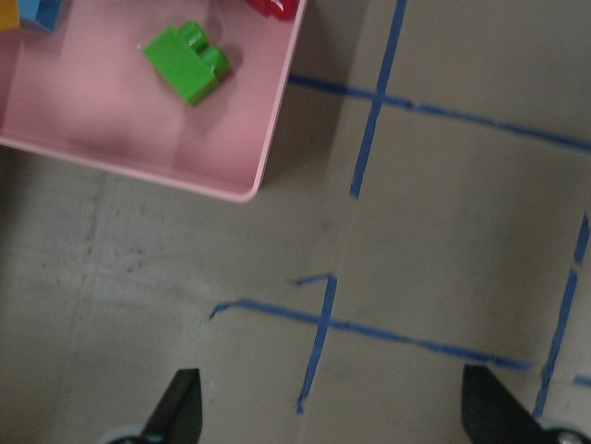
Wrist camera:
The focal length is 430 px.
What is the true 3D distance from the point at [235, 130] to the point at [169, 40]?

10.2cm

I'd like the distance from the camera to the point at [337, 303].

44.2cm

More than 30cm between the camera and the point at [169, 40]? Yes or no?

yes

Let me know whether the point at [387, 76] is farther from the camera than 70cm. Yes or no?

no

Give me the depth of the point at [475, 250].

43.7cm

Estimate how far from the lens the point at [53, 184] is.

44.1cm

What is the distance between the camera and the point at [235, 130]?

43.4cm

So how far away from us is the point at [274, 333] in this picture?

44.4cm

